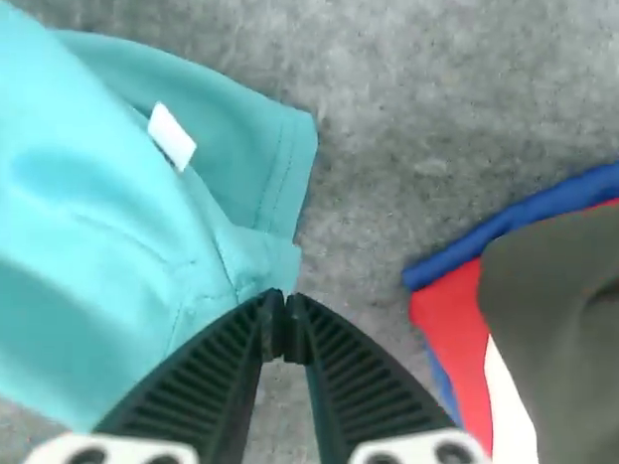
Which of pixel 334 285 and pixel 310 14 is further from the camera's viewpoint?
pixel 334 285

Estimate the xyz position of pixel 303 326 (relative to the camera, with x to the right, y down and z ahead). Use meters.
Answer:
(-0.002, 0.024, 0.115)

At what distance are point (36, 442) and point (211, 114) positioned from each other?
17.4cm

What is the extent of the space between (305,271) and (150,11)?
0.123 m

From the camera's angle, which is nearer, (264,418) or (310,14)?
(310,14)

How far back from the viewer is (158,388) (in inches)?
3.55

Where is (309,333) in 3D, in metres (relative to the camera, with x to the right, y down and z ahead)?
(0.000, 0.025, 0.112)

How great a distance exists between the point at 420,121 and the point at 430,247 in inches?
2.29

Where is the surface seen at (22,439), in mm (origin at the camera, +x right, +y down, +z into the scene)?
(-133, 96, 210)

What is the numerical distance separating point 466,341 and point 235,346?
0.389 feet

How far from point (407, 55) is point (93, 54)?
0.397 ft

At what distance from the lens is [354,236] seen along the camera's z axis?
204mm

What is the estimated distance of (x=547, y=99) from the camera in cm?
19.9

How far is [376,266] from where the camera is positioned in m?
0.209

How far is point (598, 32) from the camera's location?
195mm

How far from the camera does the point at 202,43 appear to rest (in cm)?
17.9

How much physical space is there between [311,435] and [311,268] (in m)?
0.088

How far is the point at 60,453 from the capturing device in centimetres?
7.1

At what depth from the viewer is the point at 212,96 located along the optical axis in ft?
0.559

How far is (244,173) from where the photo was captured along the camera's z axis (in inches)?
7.03
